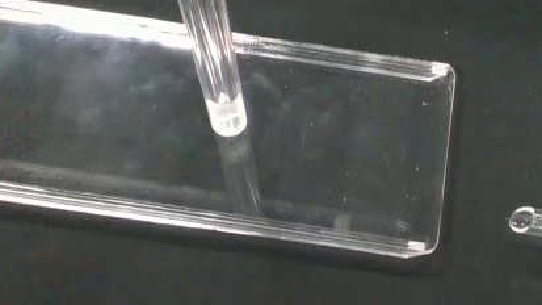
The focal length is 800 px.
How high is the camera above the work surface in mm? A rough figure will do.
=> 323 millimetres
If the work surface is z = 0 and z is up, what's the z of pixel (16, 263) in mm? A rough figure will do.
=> 0 millimetres
